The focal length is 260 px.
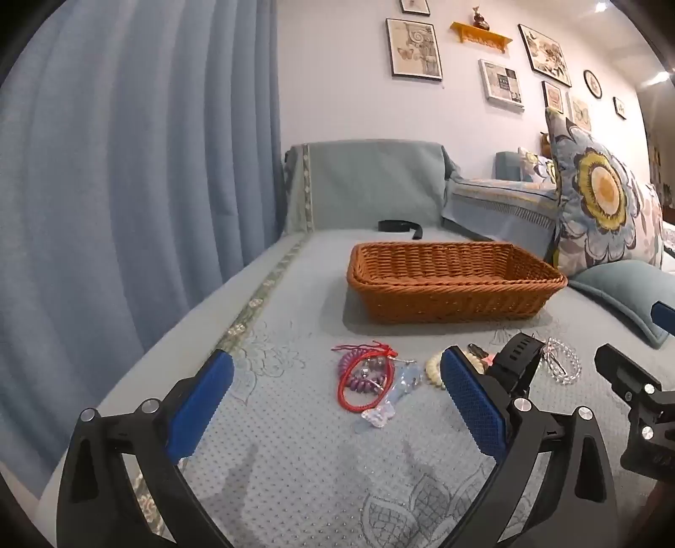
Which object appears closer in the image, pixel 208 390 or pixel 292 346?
pixel 208 390

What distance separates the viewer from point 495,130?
3.887 ft

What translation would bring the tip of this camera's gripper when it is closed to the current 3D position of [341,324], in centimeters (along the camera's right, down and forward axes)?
(0.4, 2.2, 18.9)

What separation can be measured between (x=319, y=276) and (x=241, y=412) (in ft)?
1.114

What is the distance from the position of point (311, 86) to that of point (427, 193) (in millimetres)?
888

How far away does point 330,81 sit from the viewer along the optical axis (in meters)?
1.150

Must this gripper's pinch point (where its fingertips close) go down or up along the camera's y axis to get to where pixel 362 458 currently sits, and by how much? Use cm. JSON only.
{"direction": "down", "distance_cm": 8.6}

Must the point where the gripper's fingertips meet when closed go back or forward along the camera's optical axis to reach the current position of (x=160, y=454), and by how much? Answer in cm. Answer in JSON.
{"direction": "back", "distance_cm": 8.8}

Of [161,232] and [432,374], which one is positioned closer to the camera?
[432,374]

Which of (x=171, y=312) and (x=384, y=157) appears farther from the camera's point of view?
(x=384, y=157)

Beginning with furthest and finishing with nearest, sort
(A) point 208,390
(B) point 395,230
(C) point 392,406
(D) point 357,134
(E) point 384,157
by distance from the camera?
1. (D) point 357,134
2. (E) point 384,157
3. (B) point 395,230
4. (C) point 392,406
5. (A) point 208,390

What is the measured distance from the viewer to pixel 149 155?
0.355 metres

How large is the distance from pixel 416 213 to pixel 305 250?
65.1 centimetres

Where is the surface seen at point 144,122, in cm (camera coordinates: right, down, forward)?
(-36.9, -29.8, 32.1)

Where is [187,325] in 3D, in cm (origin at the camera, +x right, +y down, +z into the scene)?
(-24.1, 7.4, 36.0)

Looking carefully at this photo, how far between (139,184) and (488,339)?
603mm

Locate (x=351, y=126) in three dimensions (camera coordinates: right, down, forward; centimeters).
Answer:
(7.4, -83.2, 124.0)

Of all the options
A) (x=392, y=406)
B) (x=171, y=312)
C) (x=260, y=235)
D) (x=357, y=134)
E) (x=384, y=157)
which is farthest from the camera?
(x=357, y=134)

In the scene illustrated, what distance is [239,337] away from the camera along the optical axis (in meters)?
0.306

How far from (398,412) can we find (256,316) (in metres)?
0.247

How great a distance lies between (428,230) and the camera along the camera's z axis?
40.45 inches

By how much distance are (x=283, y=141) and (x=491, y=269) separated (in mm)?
1280

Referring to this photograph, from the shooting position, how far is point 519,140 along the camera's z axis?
1.185 meters

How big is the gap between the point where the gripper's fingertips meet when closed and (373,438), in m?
0.089

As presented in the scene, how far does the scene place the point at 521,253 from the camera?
352mm

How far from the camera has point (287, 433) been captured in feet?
0.549

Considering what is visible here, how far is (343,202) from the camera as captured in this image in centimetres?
117.8
